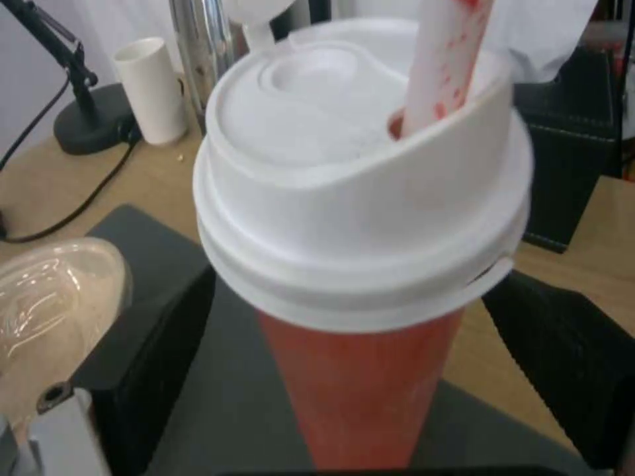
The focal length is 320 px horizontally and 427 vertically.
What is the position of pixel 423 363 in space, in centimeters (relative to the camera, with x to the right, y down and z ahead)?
(2.9, 2.5, 8.8)

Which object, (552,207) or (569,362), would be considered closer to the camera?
(569,362)

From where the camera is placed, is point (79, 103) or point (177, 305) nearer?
point (177, 305)

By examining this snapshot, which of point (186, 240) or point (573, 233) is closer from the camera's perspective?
point (573, 233)

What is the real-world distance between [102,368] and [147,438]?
1.8 centimetres

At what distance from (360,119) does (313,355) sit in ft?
0.151

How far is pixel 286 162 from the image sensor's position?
69mm

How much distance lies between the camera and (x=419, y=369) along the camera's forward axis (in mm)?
90

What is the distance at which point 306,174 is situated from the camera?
0.061 metres

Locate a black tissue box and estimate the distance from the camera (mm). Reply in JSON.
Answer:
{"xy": [562, 159], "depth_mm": 253}

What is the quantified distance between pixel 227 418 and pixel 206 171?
191 millimetres

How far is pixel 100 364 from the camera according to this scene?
75mm

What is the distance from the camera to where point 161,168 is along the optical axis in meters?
0.438

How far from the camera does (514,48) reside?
0.278 meters

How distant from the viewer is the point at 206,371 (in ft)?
0.845

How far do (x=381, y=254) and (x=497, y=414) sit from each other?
0.211 m

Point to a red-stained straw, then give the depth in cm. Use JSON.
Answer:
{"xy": [439, 61], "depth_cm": 5.4}

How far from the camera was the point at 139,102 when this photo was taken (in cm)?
43.5

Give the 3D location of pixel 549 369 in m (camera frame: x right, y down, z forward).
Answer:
(0.064, 0.027, 0.088)
